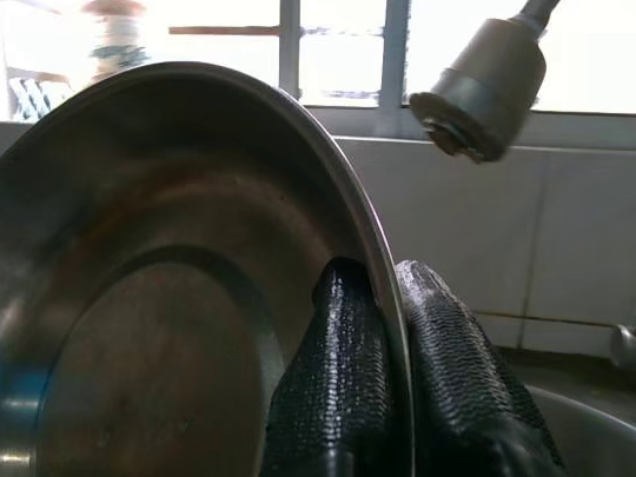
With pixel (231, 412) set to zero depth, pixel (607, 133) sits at 30 cm.
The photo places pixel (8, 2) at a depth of 65 cm.
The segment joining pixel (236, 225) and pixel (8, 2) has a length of 71 cm.
